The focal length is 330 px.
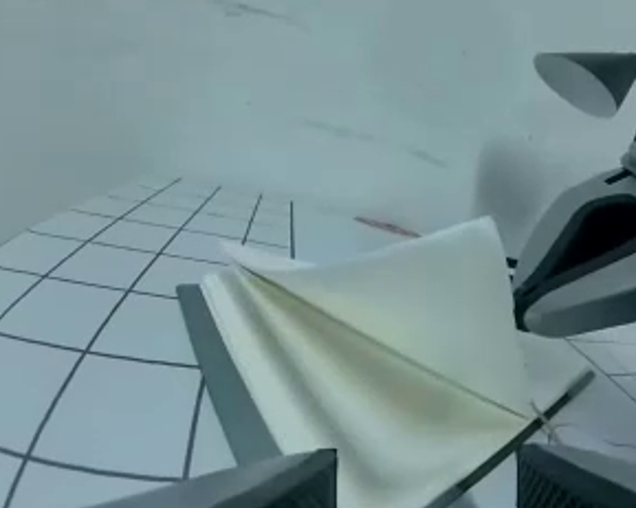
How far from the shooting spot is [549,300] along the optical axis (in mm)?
120

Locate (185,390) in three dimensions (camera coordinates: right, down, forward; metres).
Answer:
(-0.070, 0.067, 0.166)

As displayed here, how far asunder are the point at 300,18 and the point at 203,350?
55.0 centimetres

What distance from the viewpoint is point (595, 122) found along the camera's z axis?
0.561 metres

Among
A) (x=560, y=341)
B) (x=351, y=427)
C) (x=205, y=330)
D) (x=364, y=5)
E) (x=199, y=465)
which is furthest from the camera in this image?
(x=364, y=5)

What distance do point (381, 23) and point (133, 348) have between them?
1.951 ft

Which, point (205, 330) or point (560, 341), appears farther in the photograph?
point (560, 341)

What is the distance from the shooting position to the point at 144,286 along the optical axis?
24.9cm

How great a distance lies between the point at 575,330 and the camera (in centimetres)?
11.3

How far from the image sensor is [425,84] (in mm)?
552

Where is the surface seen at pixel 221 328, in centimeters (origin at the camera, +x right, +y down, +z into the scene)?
(-6.3, 4.7, 21.8)

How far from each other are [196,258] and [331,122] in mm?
371

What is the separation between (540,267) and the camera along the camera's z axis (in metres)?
0.136

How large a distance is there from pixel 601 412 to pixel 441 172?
512 millimetres

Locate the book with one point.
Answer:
[384, 368]

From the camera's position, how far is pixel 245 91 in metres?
0.554

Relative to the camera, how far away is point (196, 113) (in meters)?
0.561

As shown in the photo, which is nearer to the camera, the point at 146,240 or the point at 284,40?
the point at 146,240
